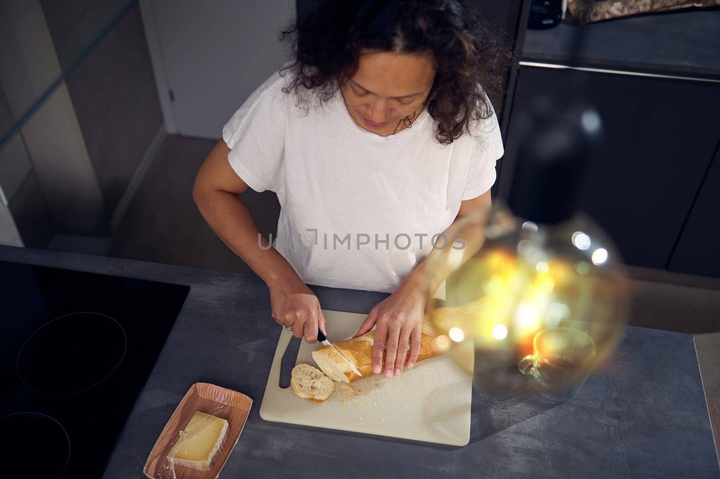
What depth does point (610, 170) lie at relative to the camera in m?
2.21

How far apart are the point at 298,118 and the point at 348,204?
0.22 meters

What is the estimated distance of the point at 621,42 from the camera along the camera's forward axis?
6.75 ft

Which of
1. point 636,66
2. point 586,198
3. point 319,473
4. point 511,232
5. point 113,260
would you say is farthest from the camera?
point 511,232

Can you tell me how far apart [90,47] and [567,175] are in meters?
2.03

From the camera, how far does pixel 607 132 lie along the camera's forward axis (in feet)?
6.92

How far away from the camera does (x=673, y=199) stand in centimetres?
225

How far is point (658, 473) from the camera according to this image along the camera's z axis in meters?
0.91

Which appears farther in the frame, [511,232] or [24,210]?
[511,232]

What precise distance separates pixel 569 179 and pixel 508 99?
0.46m

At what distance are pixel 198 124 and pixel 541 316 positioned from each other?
8.77ft

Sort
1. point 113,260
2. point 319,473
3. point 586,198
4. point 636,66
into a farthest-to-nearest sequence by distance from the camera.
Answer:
point 586,198 → point 636,66 → point 113,260 → point 319,473

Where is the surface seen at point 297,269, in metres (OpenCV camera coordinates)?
(-0.16, 0.07, 1.39)

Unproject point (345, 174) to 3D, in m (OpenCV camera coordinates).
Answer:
(-0.03, -0.14, 1.21)

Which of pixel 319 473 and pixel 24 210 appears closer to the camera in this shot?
pixel 319 473

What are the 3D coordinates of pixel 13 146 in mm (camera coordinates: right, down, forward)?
(-1163, -311, 1871)

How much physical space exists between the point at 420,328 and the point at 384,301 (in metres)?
0.10

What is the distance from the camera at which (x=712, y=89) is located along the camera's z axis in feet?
6.37

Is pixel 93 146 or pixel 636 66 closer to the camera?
pixel 636 66

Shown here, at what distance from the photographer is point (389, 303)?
44.1 inches

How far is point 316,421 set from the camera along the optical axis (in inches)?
37.8

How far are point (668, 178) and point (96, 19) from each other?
2418mm

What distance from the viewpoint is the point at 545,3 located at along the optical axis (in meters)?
2.14
